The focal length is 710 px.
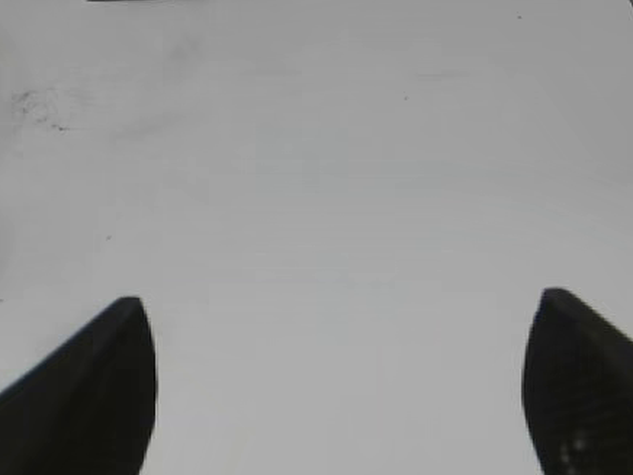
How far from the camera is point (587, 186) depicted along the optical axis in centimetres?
41.5

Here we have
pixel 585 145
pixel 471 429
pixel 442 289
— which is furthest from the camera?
pixel 585 145

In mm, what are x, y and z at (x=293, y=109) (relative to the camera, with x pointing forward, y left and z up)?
(480, 15, 87)

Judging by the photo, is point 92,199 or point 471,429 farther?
point 92,199

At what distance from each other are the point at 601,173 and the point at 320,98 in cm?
19.0

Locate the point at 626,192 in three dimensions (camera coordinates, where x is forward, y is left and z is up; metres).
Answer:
(0.410, -0.182, 0.026)

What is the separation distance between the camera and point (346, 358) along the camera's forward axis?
1.217 feet

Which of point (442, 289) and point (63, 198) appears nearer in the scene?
point (442, 289)

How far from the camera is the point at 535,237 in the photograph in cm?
39.8

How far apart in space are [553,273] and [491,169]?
0.081 metres

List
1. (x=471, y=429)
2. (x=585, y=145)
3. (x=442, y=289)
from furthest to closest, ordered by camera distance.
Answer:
(x=585, y=145) → (x=442, y=289) → (x=471, y=429)

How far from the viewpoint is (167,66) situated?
521 mm

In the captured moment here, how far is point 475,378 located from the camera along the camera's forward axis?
35.5 cm

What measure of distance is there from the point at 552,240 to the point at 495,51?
0.166m

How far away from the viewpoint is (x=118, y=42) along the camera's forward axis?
0.541 meters

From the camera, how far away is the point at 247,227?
1.399ft

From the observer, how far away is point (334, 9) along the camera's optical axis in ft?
1.772

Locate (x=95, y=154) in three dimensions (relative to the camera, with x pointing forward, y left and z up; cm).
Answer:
(47.5, 14.5, 5.5)

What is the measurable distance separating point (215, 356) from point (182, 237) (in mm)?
82

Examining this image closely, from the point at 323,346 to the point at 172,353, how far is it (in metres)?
0.080

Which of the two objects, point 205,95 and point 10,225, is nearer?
point 10,225

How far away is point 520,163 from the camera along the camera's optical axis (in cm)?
43.1

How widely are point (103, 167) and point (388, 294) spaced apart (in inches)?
8.17
